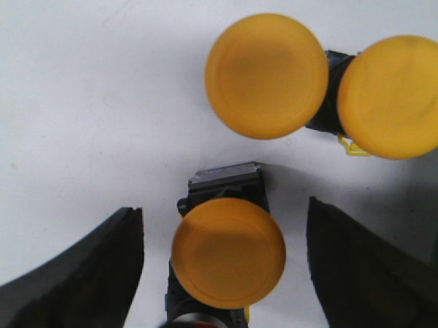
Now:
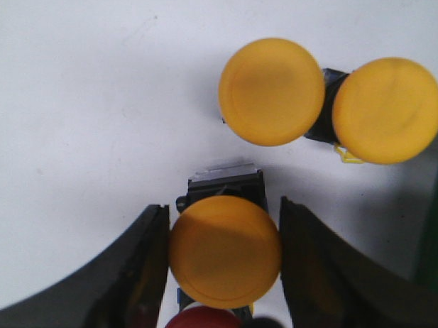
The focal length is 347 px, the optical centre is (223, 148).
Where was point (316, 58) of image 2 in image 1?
[318, 36]
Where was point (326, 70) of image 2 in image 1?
[328, 52]
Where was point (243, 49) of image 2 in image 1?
[232, 26]
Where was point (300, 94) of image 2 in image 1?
[300, 79]
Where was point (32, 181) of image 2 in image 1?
[8, 178]
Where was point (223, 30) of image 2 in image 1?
[213, 8]
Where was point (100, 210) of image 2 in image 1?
[83, 209]
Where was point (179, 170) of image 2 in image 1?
[168, 165]
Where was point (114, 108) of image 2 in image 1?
[95, 98]
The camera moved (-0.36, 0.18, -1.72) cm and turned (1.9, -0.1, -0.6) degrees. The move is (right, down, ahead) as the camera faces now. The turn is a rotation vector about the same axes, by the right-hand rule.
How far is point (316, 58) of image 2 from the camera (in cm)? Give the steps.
In image 1: (318, 36)
Lens distortion: small
Without the rotation = (318, 36) rotated by (-1.9, 0.1, 0.6) degrees = (319, 50)
Parallax in y = 50 - 58 = -8 px, too small to triangulate
Depth ≈ 19.4 cm
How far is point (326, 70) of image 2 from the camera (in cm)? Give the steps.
In image 1: (328, 52)
Lens distortion: small
Without the rotation = (328, 52) rotated by (-1.9, 0.1, 0.6) degrees = (329, 65)
Parallax in y = 65 - 70 = -5 px, too small to triangulate
Depth ≈ 17.7 cm
